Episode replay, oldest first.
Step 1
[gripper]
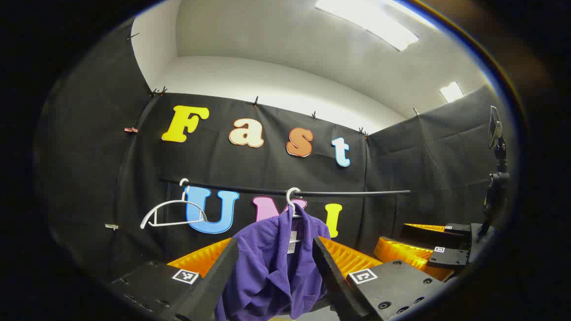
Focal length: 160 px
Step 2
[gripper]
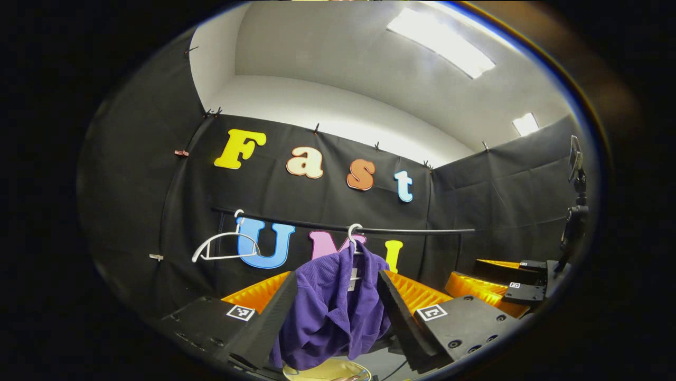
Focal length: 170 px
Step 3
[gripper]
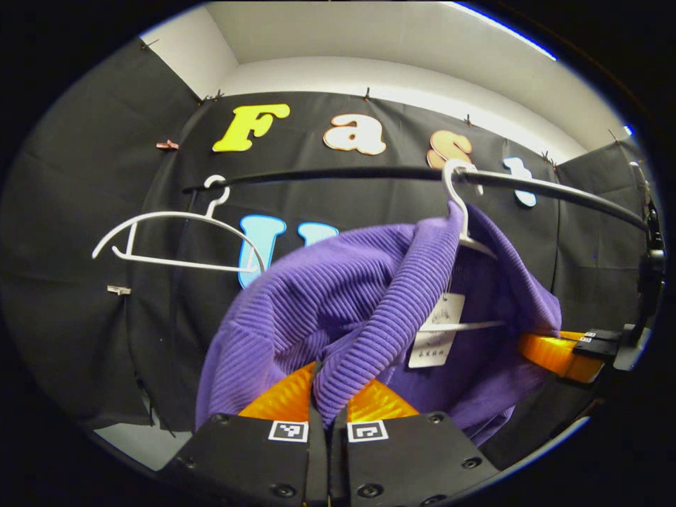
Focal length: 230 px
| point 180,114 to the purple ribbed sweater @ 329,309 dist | 1339mm |
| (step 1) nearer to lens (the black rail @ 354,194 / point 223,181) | The black rail @ 354,194 |
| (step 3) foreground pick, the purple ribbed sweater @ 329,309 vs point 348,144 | The purple ribbed sweater @ 329,309 |
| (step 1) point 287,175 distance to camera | 1031mm |
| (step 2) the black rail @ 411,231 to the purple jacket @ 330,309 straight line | 339mm |
